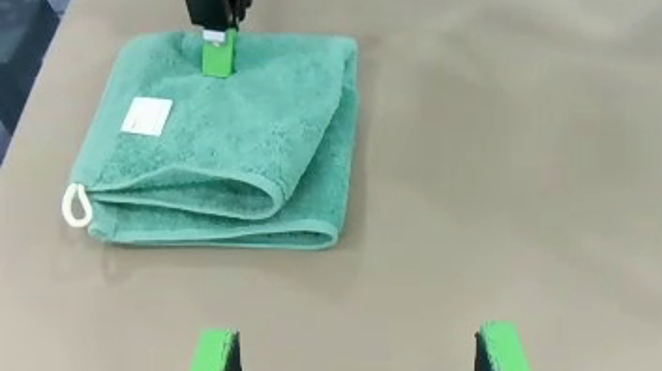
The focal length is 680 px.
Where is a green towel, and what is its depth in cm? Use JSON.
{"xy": [244, 167], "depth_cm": 42.9}
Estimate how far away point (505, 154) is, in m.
0.467
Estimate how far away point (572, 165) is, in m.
0.461
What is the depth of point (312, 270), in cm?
42.0
